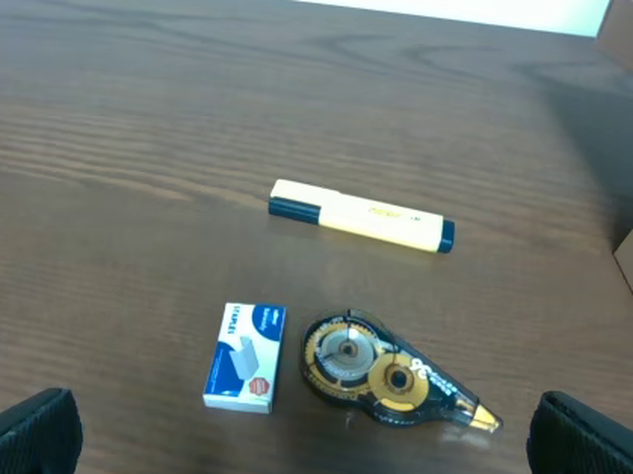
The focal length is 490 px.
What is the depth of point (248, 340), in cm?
23.6
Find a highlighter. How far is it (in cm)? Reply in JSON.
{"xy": [302, 203], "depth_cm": 30.8}
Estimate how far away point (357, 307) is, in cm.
27.3
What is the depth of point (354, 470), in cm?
21.3
